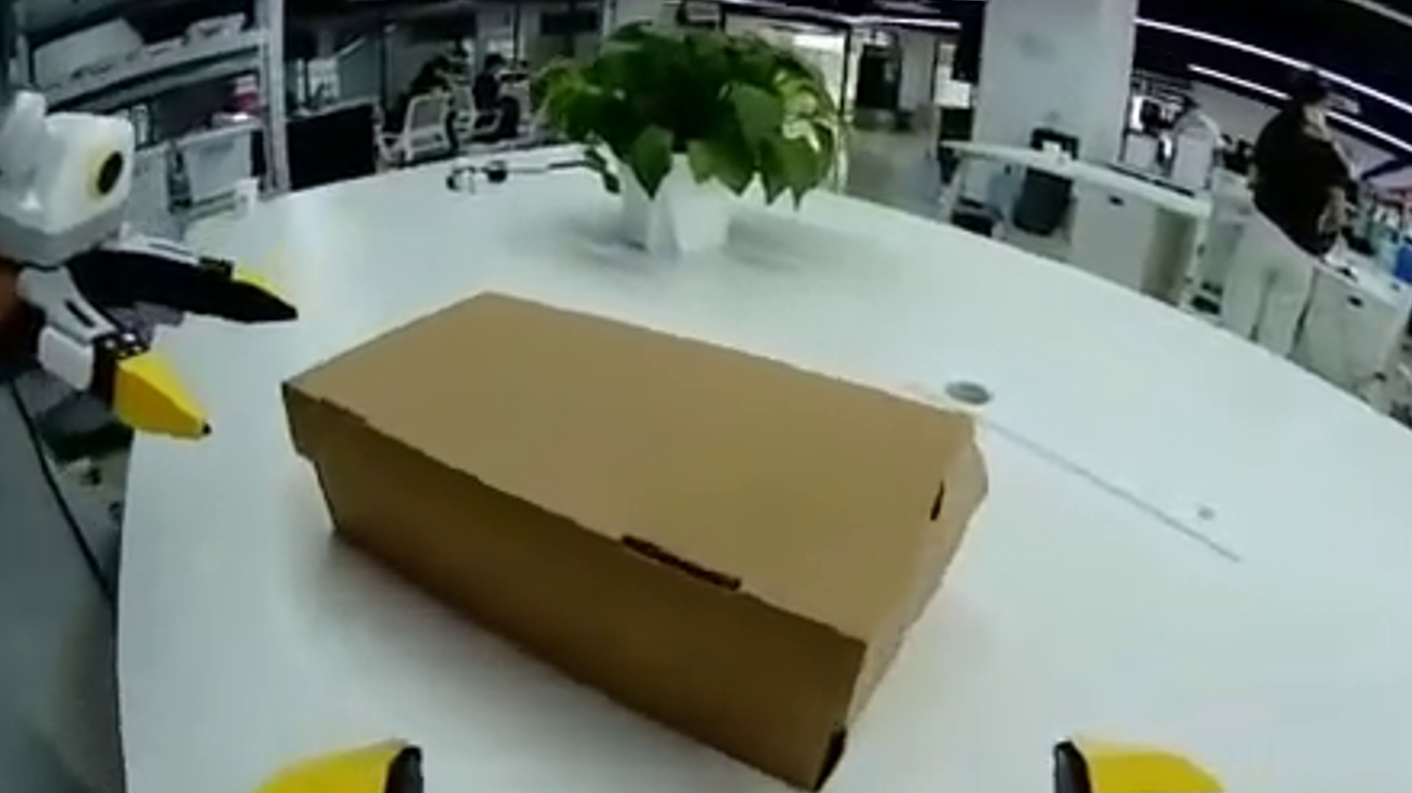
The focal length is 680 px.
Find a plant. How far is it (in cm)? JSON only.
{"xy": [730, 101], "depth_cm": 67.0}
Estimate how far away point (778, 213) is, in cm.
103.6
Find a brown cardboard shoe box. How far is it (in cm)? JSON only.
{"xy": [717, 531], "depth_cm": 21.1}
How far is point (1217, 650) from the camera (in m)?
0.287
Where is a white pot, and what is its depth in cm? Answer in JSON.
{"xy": [681, 219], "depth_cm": 78.2}
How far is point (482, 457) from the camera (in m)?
0.238
